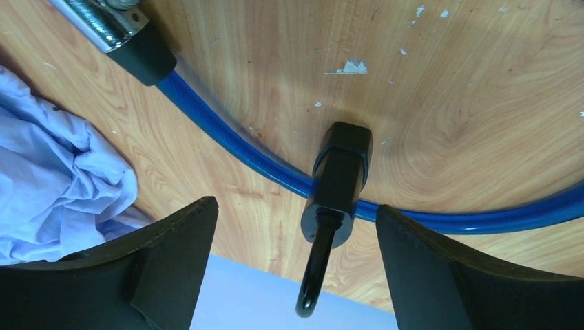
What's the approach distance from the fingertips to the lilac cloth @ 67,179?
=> Approx. 3.2in.
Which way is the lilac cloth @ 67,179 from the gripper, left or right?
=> Left.
